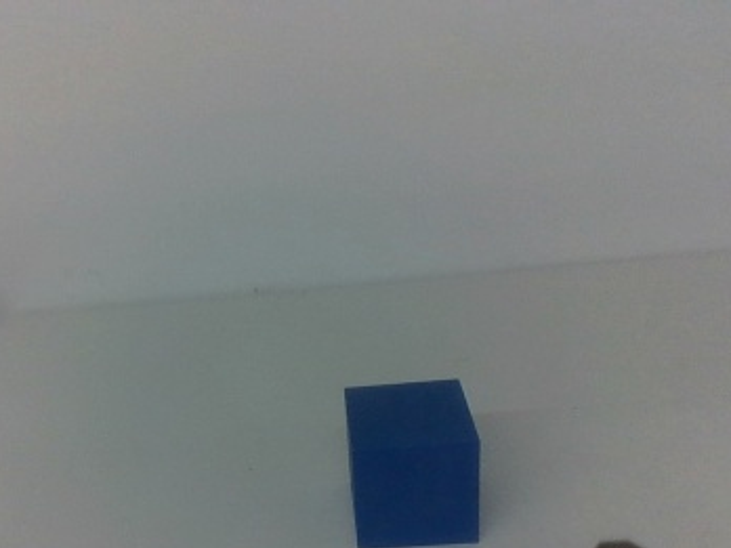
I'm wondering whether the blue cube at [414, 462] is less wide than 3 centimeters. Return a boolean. False
